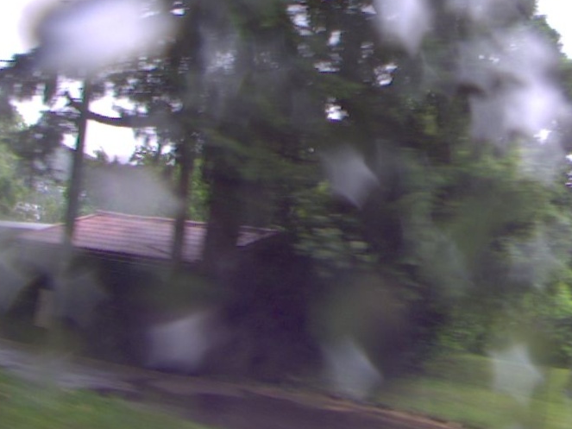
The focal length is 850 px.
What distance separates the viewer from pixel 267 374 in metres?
13.4

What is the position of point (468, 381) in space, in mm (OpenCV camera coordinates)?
(3894, 3428, 17635)

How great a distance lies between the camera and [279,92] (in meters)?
12.4

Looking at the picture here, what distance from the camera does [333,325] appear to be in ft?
50.9

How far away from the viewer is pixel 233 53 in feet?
40.2

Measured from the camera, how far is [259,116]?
1271cm

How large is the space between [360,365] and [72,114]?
24.2ft

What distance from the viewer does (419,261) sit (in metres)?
12.1

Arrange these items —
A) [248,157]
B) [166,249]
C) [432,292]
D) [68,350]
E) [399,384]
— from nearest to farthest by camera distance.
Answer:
[248,157]
[432,292]
[399,384]
[68,350]
[166,249]

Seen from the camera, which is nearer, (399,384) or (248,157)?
(248,157)

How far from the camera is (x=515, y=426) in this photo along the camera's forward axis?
11286 mm

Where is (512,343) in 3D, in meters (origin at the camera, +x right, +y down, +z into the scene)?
(7.43, 4.04, 27.06)

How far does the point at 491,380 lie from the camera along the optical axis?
18680 millimetres

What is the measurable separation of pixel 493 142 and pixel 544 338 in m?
14.9

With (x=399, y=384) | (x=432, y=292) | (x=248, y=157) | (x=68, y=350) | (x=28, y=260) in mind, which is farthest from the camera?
(x=28, y=260)

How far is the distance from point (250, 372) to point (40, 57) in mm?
6671

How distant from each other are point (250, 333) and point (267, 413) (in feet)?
4.17

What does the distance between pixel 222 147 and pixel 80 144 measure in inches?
216

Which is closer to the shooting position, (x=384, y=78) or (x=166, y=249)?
(x=384, y=78)

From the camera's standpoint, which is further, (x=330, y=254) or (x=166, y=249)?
(x=166, y=249)

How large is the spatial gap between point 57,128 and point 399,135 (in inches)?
247

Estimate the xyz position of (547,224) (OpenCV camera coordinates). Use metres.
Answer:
(5.74, 0.20, 18.11)

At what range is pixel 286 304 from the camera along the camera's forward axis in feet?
44.7
